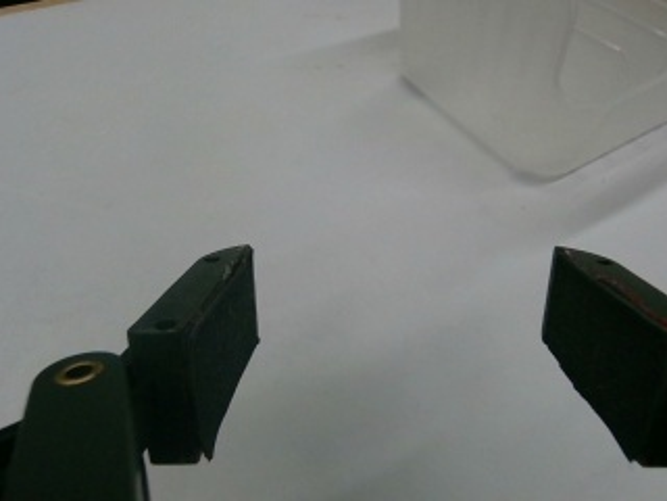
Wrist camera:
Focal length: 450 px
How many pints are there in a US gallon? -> Eight pints
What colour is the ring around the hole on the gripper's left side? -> The ring is a brassy gold colour.
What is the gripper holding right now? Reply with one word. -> Nothing
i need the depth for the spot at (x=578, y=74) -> 19.8 cm
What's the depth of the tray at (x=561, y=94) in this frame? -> 18.0 cm
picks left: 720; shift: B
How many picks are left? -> 720 picks
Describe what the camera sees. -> Two dark gripper fingers reach in from the bottom of the view, spread apart over a plain pale surface. A see-through plastic container sits on that surface at the upper right, only partly in view.
